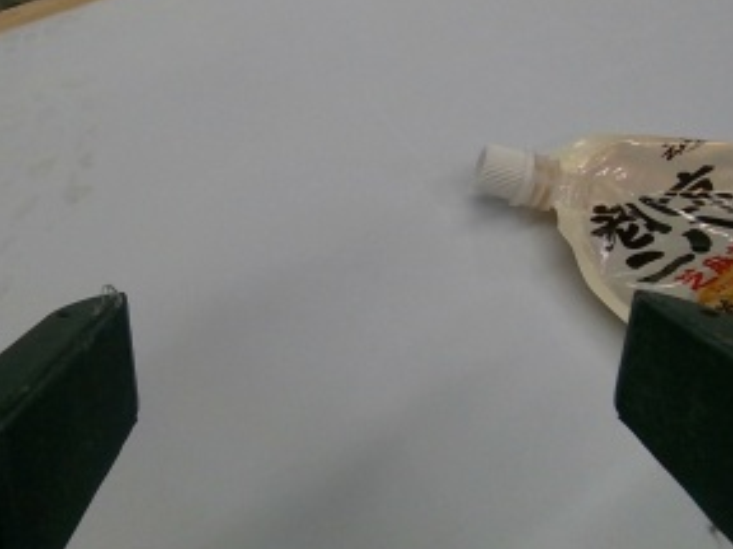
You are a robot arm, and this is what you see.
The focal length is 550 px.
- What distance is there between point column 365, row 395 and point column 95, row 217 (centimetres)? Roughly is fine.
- About 14 cm apart.
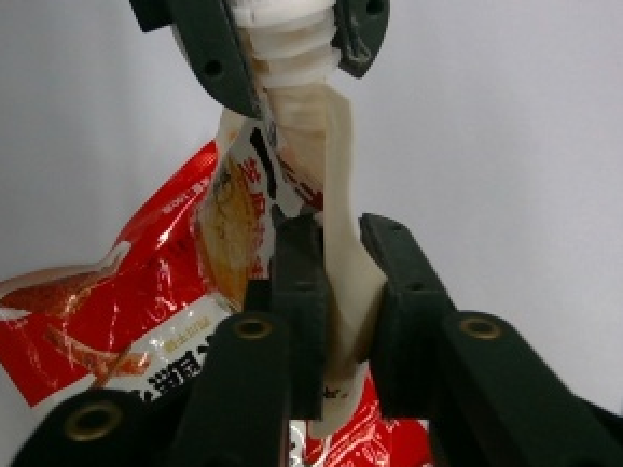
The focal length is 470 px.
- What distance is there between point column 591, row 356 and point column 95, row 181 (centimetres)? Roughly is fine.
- About 33 cm apart.
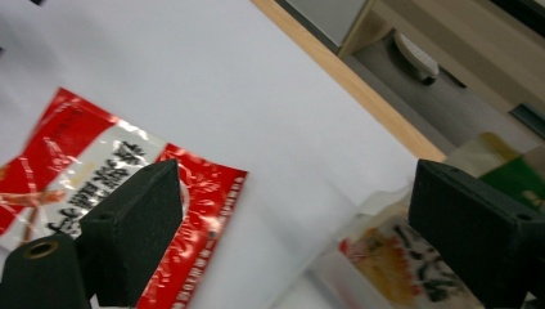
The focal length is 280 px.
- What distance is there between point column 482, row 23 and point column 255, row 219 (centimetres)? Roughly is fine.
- About 131 cm apart.
